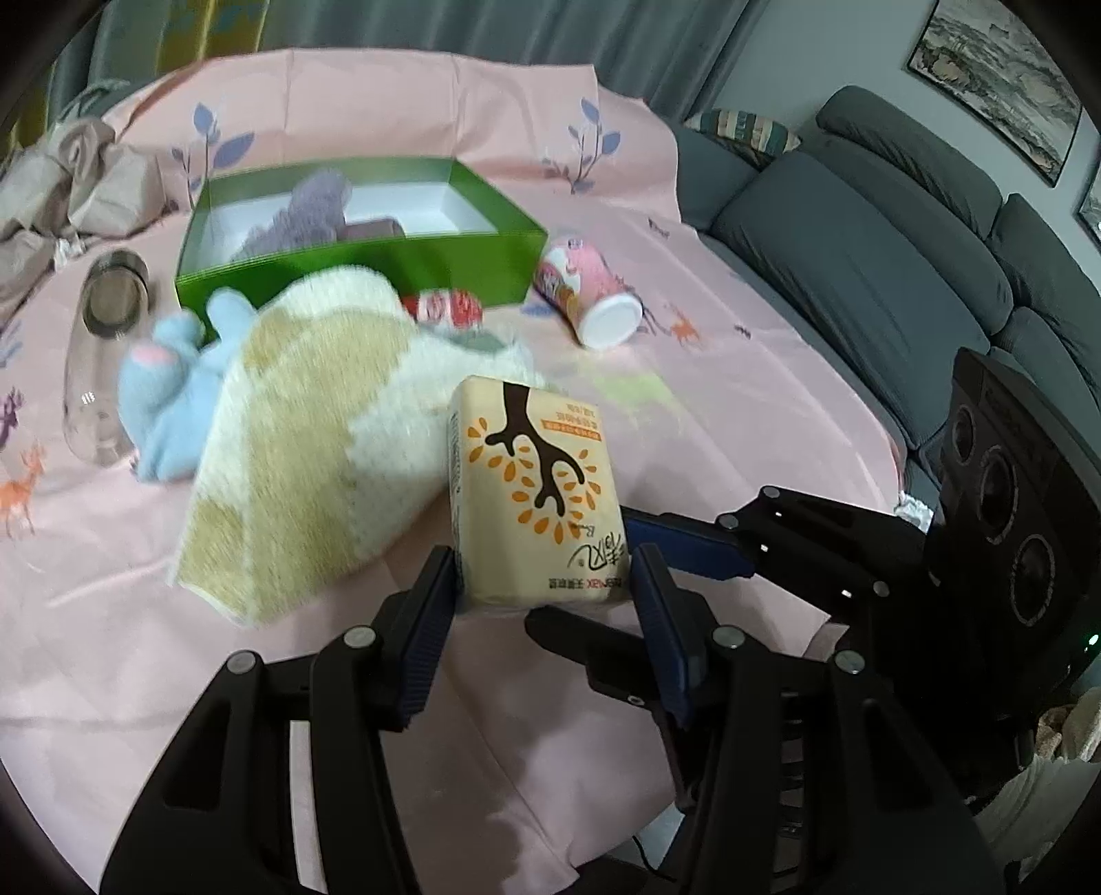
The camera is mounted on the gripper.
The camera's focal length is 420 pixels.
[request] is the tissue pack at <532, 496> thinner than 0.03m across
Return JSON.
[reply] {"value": false}
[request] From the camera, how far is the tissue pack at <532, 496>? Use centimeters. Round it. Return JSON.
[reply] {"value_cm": 11}
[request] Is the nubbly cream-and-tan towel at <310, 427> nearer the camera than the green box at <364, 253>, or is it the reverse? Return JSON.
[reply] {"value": "nubbly cream-and-tan towel"}
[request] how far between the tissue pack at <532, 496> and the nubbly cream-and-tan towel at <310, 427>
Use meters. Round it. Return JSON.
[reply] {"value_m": 0.10}
